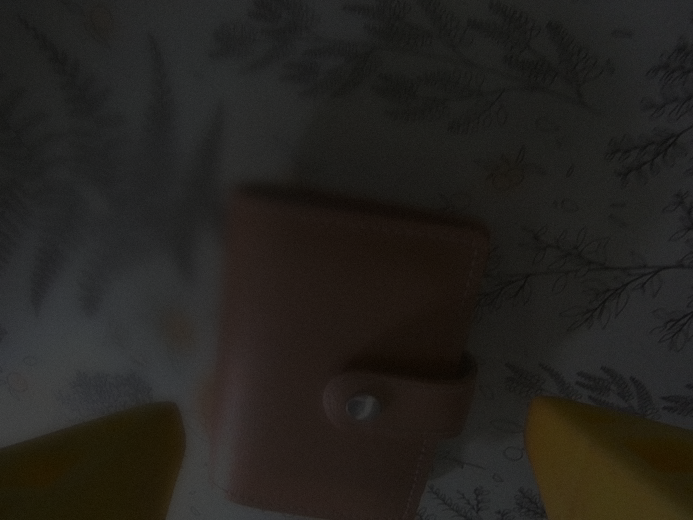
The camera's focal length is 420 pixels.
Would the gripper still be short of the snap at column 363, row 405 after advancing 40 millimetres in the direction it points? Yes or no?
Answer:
no
